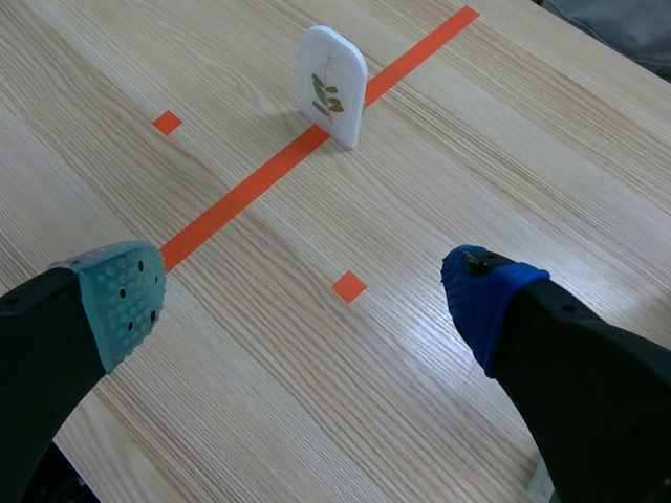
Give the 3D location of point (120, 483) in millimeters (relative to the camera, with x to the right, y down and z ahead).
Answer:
(-139, 147, 254)

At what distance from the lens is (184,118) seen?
36.5 centimetres

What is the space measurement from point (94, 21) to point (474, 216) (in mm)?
416

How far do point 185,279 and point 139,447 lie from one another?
0.382 ft

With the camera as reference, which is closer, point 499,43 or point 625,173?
point 625,173

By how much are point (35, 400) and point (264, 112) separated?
33.6 centimetres

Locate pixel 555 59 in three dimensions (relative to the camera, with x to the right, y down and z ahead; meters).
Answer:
(0.224, -0.199, 0.424)

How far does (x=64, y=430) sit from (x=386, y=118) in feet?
1.136

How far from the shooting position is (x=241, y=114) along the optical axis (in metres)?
0.371

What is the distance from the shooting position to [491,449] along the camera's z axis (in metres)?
0.276

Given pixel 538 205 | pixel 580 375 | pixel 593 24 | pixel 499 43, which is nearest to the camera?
pixel 580 375

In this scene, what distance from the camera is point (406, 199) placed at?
0.348 meters

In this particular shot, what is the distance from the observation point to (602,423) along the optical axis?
0.070 meters

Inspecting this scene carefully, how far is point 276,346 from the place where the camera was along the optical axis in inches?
11.55

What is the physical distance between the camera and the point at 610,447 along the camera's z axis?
0.069 metres

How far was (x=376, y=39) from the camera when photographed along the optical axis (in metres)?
0.419

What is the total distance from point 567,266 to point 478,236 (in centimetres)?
7.6

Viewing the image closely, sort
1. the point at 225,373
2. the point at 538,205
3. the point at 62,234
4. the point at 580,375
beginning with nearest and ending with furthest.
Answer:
the point at 580,375
the point at 225,373
the point at 62,234
the point at 538,205

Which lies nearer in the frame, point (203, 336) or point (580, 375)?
point (580, 375)

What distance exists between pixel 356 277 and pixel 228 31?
0.288 m

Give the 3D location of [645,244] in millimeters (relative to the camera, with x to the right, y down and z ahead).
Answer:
(259, -4, 345)

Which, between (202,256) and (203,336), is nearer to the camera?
(203,336)

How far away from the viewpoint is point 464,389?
0.290m
